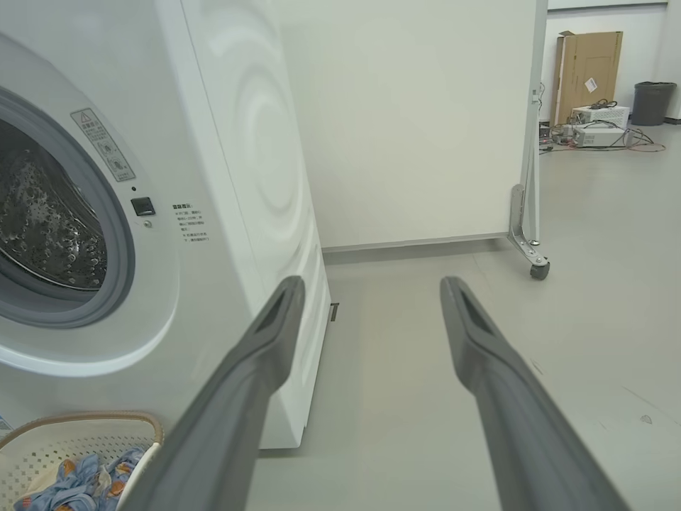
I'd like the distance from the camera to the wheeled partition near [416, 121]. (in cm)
Roughly 90.7 cm
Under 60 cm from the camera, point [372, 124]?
No
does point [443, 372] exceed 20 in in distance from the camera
Yes
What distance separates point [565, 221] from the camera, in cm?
Roughly 121.7 cm
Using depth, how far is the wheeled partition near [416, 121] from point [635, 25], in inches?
Roughly 106.5 in
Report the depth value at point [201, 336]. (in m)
Roughly 0.462 m
